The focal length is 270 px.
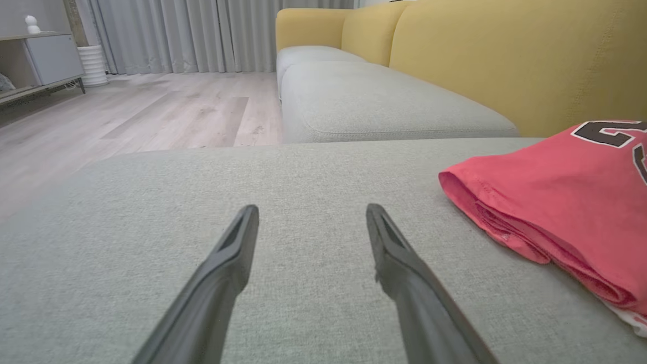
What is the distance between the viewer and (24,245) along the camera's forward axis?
21.3cm

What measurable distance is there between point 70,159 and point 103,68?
202.9cm

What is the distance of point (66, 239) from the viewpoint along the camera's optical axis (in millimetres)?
217

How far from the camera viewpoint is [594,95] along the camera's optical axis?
593 mm

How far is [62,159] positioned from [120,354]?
151.6 centimetres

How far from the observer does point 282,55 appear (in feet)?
7.128

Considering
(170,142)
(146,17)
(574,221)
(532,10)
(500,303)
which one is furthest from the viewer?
(146,17)

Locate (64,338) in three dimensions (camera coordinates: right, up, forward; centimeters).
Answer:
(-15.5, -9.4, 14.4)

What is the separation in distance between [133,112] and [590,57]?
7.471ft

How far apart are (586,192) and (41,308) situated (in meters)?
0.400

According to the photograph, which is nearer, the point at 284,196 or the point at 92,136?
the point at 284,196

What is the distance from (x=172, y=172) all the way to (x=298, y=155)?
160 mm

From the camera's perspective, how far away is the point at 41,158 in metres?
1.168

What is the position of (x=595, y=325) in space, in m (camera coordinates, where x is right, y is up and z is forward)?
(0.173, -0.091, 0.164)

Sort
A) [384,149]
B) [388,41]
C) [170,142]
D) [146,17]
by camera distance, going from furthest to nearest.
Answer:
[146,17] > [388,41] > [170,142] > [384,149]

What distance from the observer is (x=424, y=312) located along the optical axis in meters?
0.064

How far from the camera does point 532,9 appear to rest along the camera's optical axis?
70.0 cm

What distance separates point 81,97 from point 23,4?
842 millimetres

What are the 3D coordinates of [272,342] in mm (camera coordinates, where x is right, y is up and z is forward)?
(-29, -92, 149)

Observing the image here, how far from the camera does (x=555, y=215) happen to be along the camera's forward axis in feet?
0.659

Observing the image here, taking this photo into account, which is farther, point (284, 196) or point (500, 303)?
point (284, 196)

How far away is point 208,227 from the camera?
22.8 cm

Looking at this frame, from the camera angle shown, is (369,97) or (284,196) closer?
(284,196)
